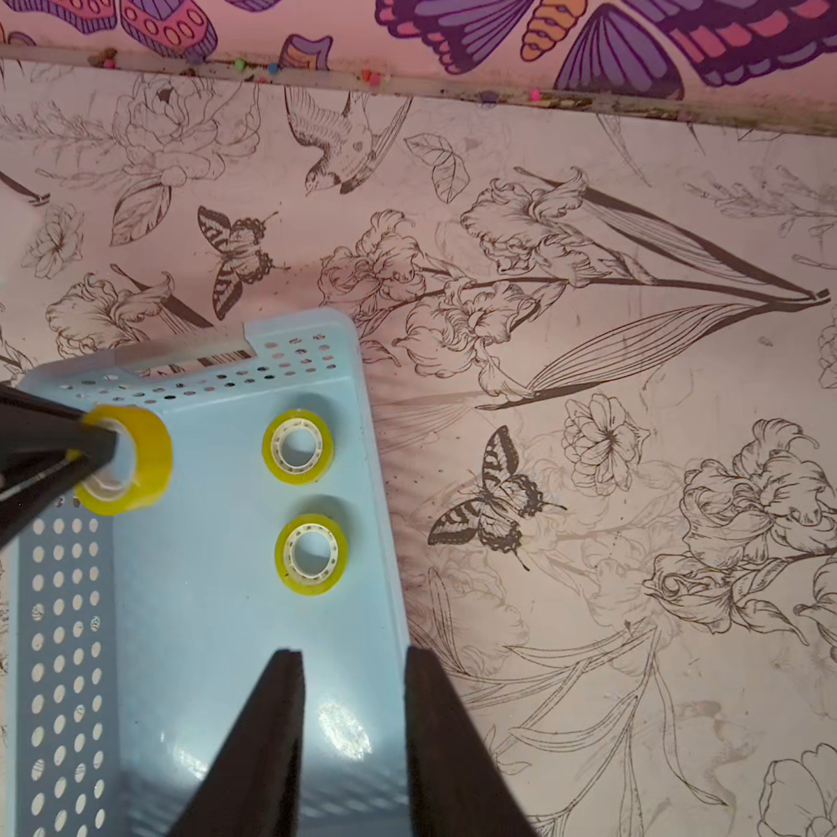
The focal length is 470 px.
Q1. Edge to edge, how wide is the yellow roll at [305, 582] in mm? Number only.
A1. 48

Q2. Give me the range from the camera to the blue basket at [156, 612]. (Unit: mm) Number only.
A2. 330

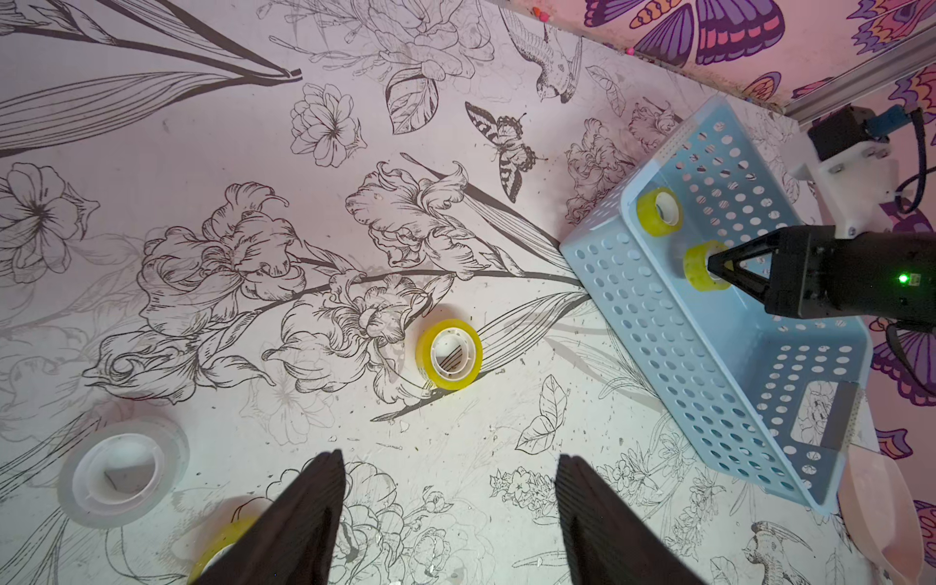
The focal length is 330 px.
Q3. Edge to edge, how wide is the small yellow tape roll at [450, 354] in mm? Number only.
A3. 48

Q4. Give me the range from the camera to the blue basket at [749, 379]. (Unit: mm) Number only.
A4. 369

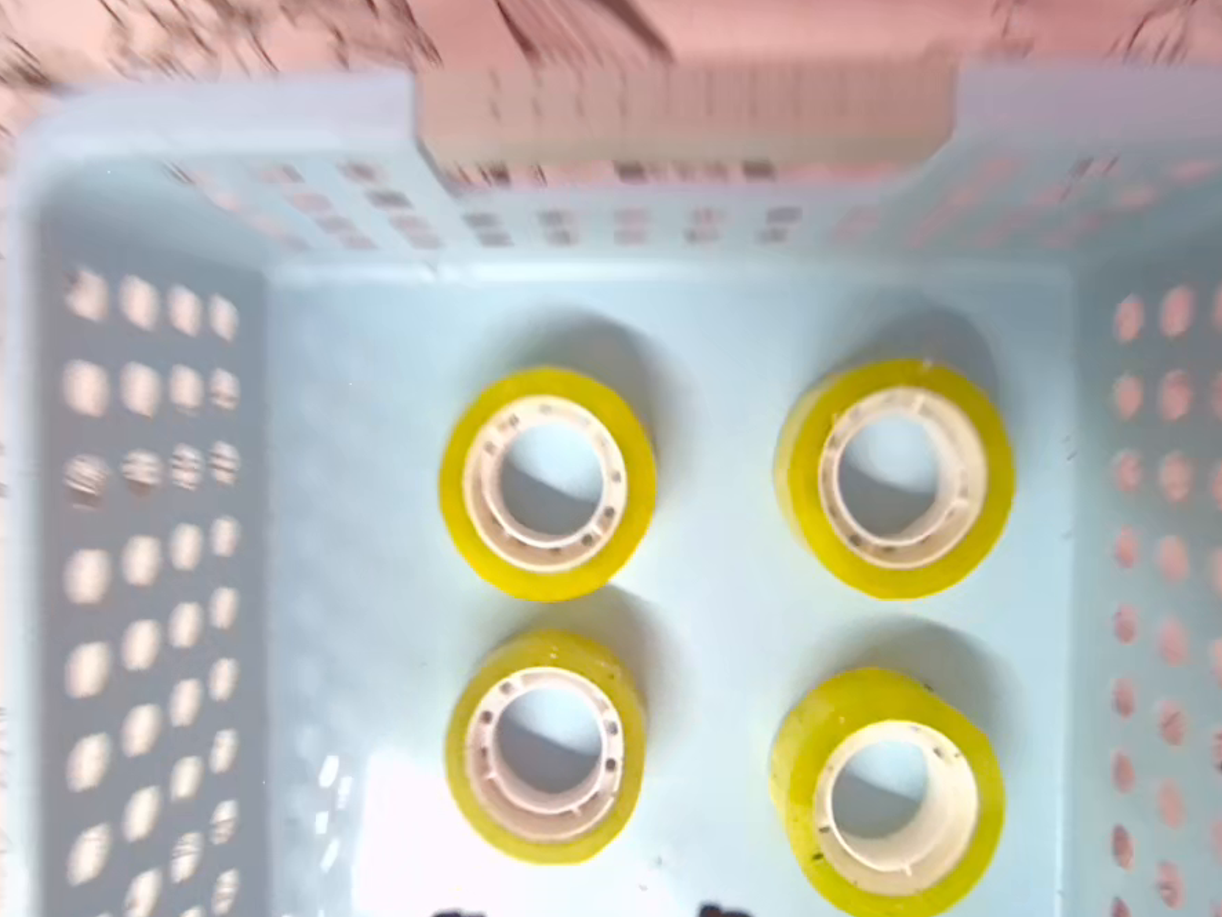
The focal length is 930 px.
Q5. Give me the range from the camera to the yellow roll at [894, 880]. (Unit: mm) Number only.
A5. 207

